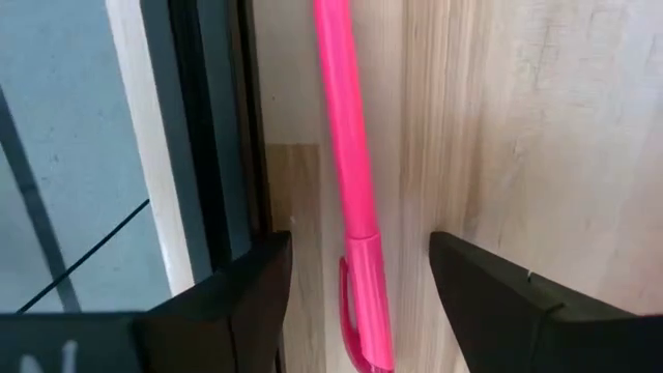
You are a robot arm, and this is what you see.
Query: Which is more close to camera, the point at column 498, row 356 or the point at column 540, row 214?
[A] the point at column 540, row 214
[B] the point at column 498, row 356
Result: [B] the point at column 498, row 356
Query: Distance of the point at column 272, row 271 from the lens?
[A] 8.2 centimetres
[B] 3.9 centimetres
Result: [A] 8.2 centimetres
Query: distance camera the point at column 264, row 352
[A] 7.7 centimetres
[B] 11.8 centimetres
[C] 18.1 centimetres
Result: [A] 7.7 centimetres
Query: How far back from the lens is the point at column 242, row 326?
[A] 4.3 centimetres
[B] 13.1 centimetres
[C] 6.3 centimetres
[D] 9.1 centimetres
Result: [C] 6.3 centimetres
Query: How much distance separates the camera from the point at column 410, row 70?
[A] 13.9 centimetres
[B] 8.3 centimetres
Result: [B] 8.3 centimetres
